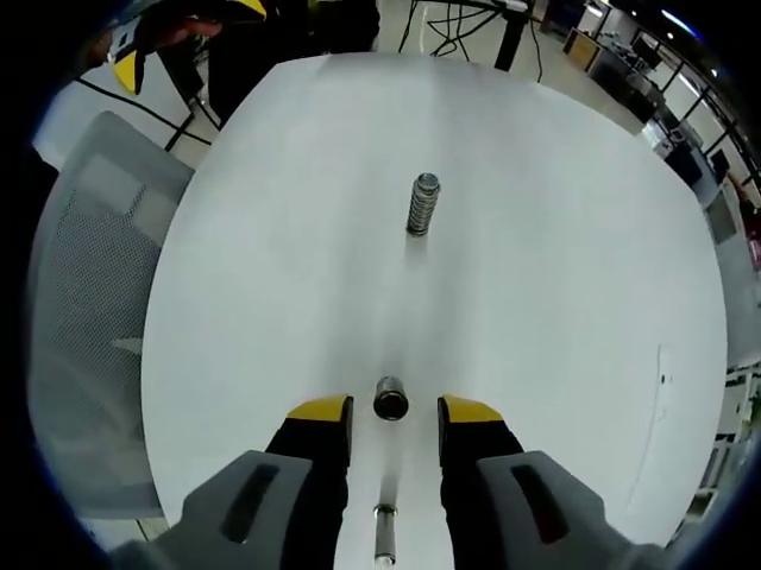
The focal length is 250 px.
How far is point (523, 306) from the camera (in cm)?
17.2
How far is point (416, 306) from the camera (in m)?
0.170
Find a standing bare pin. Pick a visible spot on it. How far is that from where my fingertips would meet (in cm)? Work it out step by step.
Where the fingertips would meet: at (398, 405), depth ~ 12.5 cm
Standing bare pin: at (390, 399), depth ~ 10.0 cm
Forward = object depth - fingertip depth = 10.0 - 12.5 = -2.5 cm
Right of the fingertips ~ -0.4 cm
Down from the fingertips ~ -1.5 cm
Distance = sqrt(forward**2 + right**2 + down**2) = sqrt((-2.5)**2 + (-0.4)**2 + (-1.5)**2) = 2.9 cm
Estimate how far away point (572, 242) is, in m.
0.188
